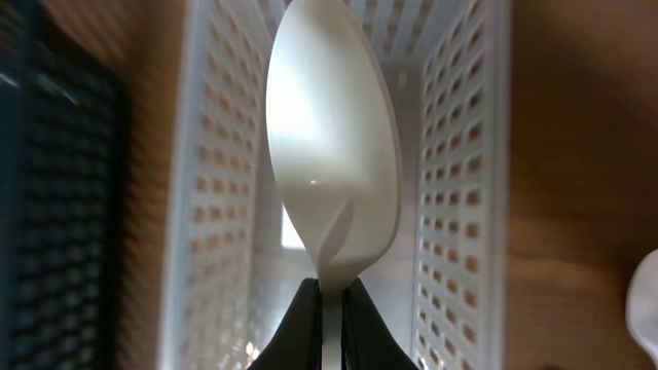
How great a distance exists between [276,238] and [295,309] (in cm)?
14.5

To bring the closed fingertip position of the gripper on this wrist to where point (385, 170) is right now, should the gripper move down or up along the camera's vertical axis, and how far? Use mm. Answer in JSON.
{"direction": "up", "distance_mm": 38}

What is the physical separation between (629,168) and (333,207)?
225mm

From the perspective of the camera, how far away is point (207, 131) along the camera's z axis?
15.0cm

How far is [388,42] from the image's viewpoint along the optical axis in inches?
7.77

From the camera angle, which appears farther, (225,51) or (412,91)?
(412,91)

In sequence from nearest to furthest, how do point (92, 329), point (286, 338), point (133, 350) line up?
point (286, 338) < point (92, 329) < point (133, 350)

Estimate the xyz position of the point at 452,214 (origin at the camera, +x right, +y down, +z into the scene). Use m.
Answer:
(0.060, 0.014, 0.157)

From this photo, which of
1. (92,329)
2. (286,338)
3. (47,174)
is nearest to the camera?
(286,338)

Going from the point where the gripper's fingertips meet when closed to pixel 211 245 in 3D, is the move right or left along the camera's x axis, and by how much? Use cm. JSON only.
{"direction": "left", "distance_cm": 5.4}

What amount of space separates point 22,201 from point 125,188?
78 mm

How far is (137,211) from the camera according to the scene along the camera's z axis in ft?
0.725

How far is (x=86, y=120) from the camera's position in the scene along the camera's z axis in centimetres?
18.3

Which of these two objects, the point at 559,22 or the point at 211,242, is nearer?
the point at 211,242

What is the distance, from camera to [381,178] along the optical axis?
0.275 ft

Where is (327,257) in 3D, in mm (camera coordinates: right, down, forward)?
(0, 20, 89)

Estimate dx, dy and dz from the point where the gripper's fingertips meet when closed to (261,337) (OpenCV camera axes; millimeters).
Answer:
(-41, 64, 118)

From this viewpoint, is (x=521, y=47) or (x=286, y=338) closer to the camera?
(x=286, y=338)

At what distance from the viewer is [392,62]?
0.216 meters

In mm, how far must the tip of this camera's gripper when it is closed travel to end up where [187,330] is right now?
78

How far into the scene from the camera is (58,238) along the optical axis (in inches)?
6.50

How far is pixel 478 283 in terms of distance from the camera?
12.7 centimetres

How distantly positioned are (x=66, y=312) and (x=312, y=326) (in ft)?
0.576

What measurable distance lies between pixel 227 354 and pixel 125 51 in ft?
0.687

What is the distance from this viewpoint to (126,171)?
0.221 meters

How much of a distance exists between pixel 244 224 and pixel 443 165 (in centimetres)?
11.9

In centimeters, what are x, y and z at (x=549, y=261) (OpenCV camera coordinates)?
(14.0, 4.9, 20.7)
